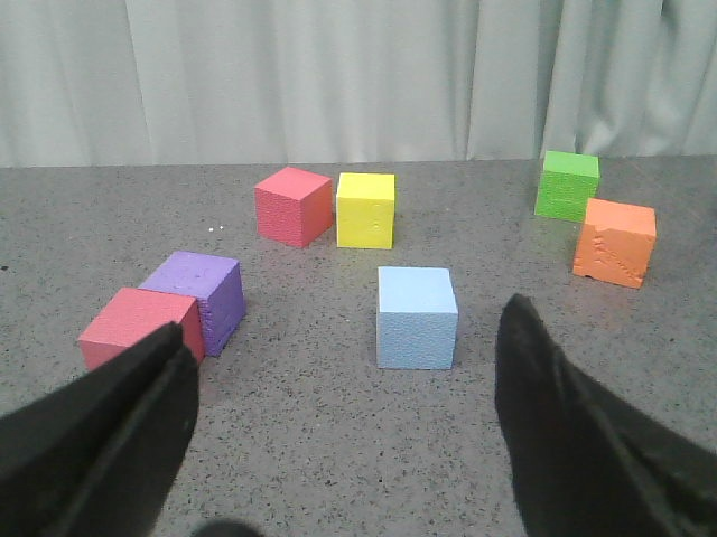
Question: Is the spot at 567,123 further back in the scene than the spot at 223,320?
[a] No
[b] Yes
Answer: b

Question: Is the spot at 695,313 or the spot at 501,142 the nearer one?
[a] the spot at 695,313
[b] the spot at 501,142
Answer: a

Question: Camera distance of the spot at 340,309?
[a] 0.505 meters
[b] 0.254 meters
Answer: a

